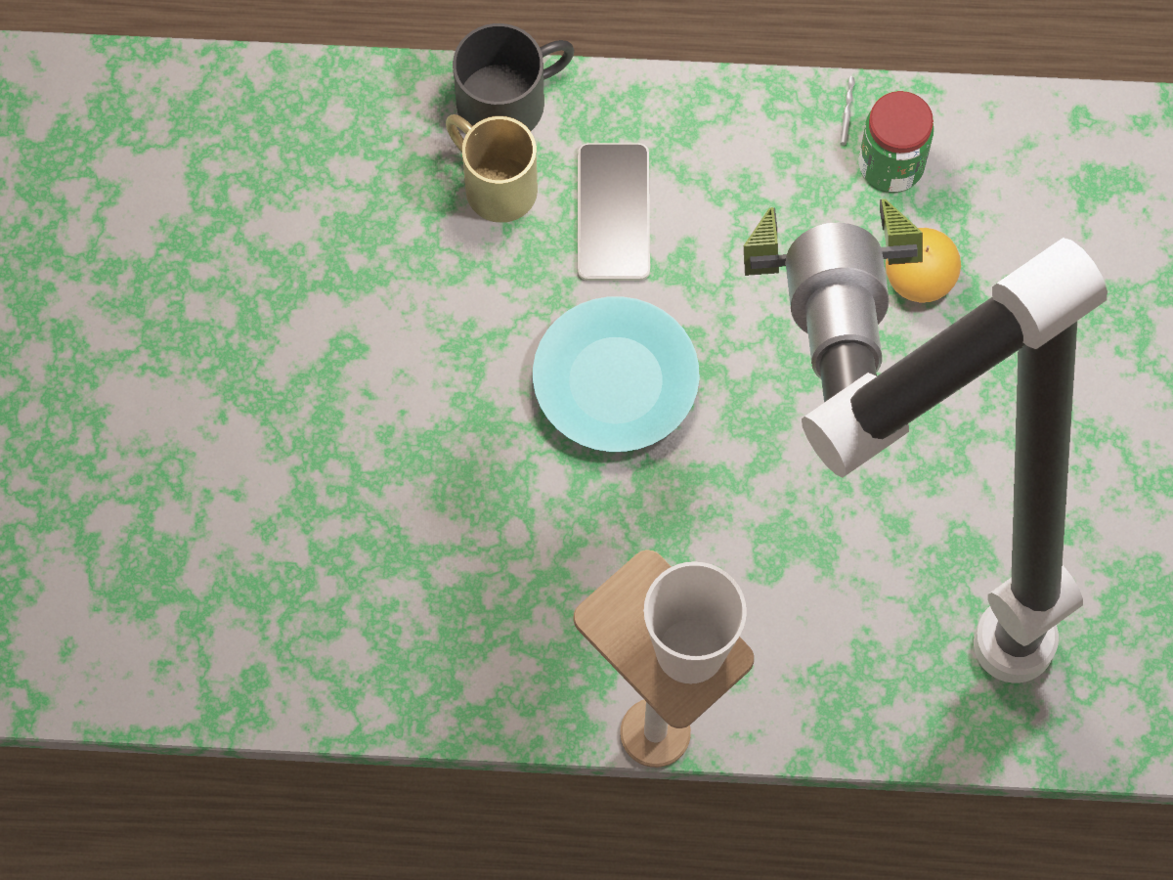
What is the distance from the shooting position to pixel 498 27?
2815 millimetres

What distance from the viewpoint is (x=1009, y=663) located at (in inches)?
104.08

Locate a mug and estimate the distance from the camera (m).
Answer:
(497, 166), 2.848 m

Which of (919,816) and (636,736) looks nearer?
(636,736)

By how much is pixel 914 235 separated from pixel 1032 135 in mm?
535

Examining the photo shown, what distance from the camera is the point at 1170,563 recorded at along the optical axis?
8.900 ft

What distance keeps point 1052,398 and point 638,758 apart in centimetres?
61.8

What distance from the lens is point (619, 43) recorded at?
142.90 inches

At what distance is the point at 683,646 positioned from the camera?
236.0 centimetres

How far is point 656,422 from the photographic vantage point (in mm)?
2747

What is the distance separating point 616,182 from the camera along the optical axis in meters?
2.84

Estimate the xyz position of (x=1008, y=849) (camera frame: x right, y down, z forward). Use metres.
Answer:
(0.471, 0.457, 3.282)

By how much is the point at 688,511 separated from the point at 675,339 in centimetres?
16.7

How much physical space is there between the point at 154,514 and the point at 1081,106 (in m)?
0.98

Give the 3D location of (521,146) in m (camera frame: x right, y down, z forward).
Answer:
(-0.062, -0.281, 2.809)

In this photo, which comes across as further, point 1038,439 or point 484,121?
point 484,121

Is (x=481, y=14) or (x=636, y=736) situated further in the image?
(x=481, y=14)

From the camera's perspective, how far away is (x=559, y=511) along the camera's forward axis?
8.958ft
